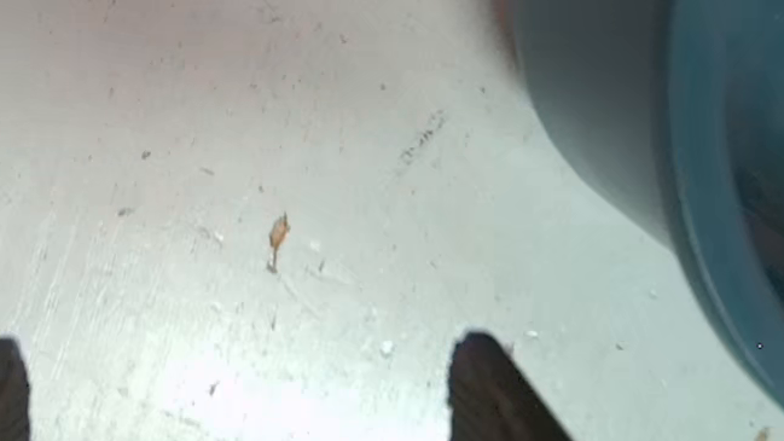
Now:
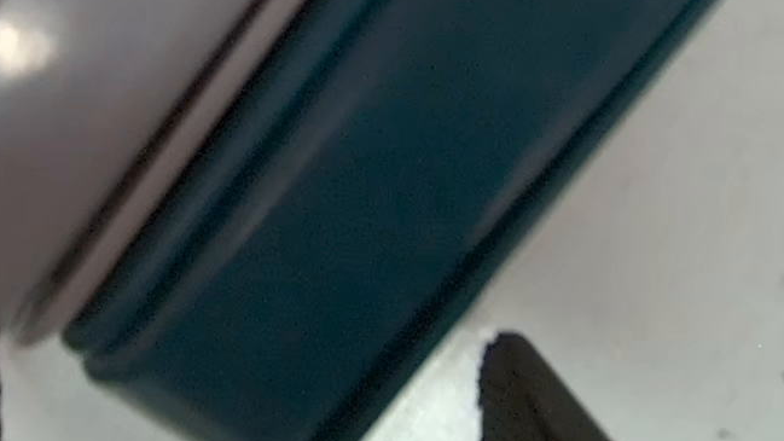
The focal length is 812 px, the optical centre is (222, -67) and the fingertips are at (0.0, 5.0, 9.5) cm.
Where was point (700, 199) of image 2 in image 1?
[29, 59]
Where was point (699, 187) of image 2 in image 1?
[25, 51]
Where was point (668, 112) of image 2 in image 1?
out of view
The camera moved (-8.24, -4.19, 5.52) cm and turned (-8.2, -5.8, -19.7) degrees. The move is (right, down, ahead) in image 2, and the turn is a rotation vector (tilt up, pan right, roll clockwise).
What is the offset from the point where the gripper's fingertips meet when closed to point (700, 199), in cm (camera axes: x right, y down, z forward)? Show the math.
In image 1: (29, 59)
Lens distortion: small
With the camera's turn undone = (29, 59) rotated by (8.2, 5.8, 19.7) degrees = (103, -114)
Parallax in x = 103 − 700 = -597 px
Pixels from centre = 103 − 222 = -119 px
Depth = (focal length × move right − pixels from centre × move ahead) ÷ parallax = (812 × (-8.24) − (-119) × 5.52) ÷ (-597) = (-6690.88 − (-656.88)) ÷ (-597) = -6034 ÷ (-597) = 10.1 cm
Right of the camera ≈ 5.9 cm
Down from the camera ≈ 3.1 cm
Offset = (right, down, depth) − fingertips = (5.9, 3.1, 10.1) − (0.0, 5.0, 9.5) = (5.9, -1.9, 0.6) cm
Would closing now pinch that exact spot? no
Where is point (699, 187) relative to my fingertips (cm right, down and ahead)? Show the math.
In image 1: (25, 51)
Lens distortion: small
With the camera's turn undone = (25, 51) rotated by (8.2, 5.8, 19.7) degrees = (102, -123)
Parallax in x = 102 − 699 = -597 px
Pixels from centre = 102 − 222 = -120 px
Depth = (focal length × move right − pixels from centre × move ahead) ÷ parallax = (812 × (-8.24) − (-120) × 5.52) ÷ (-597) = (-6690.88 − (-662.4)) ÷ (-597) = -6028.48 ÷ (-597) = 10.1 cm
Right of the camera ≈ 5.9 cm
Down from the camera ≈ 3.0 cm
Offset = (right, down, depth) − fingertips = (5.9, 3.0, 10.1) − (0.0, 5.0, 9.5) = (5.9, -2.0, 0.6) cm
Would closing now pinch that exact spot? no
